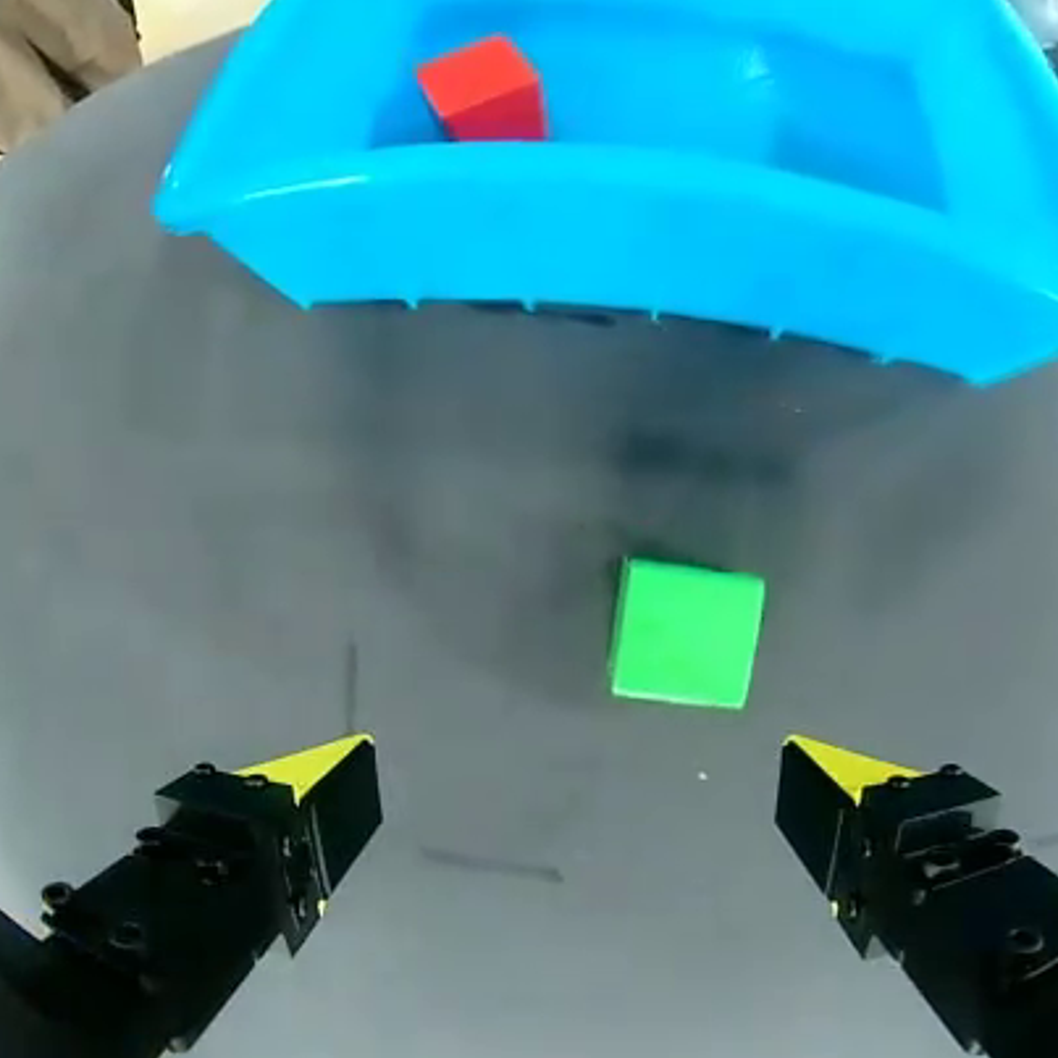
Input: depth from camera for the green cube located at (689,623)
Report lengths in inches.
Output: roughly 5 in
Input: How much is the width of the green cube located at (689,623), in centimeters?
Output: roughly 3 cm
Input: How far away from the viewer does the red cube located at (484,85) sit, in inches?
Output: roughly 4 in
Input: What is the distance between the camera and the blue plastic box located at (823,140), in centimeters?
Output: roughly 14 cm
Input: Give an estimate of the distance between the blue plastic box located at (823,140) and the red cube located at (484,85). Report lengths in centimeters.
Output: roughly 11 cm
